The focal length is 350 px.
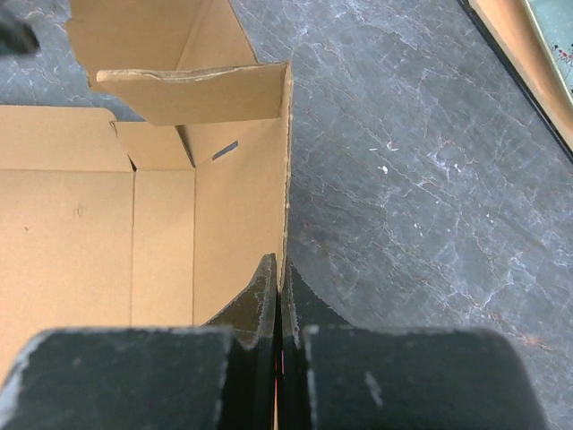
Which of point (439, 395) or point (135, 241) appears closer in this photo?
point (439, 395)

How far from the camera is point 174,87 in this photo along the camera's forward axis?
113 mm

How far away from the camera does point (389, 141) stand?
1.153ft

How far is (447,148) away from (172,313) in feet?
1.030

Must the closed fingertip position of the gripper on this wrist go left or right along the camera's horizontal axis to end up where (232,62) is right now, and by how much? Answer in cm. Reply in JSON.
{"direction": "left", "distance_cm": 2.3}

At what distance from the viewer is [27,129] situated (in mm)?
321

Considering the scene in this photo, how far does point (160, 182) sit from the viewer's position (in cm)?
32.7

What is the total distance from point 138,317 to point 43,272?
0.094 metres

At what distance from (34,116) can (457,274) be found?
1.432 feet

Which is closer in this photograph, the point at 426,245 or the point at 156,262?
the point at 156,262

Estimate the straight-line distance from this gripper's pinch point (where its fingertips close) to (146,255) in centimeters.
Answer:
21.6

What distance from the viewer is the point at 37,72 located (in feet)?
1.089

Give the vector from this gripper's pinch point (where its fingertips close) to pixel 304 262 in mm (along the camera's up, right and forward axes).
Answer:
(-25, 21, 193)

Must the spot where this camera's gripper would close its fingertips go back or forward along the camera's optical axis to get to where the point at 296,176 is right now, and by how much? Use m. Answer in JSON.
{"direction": "forward", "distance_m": 0.196}

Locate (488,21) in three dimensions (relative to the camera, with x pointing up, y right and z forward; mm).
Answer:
(195, 204, 348)

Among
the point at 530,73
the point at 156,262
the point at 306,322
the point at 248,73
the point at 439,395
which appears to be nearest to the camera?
the point at 439,395

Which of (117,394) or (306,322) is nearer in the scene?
(117,394)

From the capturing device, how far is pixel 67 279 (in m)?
0.315

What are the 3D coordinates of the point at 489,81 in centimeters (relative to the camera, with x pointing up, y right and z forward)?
(13.9, 21.2, 36.0)

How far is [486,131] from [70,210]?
416 mm

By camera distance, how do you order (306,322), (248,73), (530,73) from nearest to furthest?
(306,322) → (248,73) → (530,73)

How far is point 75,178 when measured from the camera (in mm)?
321

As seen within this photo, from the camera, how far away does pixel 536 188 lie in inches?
14.14

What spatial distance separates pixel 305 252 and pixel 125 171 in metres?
0.187

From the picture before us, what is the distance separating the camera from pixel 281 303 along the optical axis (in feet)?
0.320

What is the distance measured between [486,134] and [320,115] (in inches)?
6.81

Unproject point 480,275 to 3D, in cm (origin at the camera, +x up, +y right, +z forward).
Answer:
(-6.0, 19.8, 35.3)
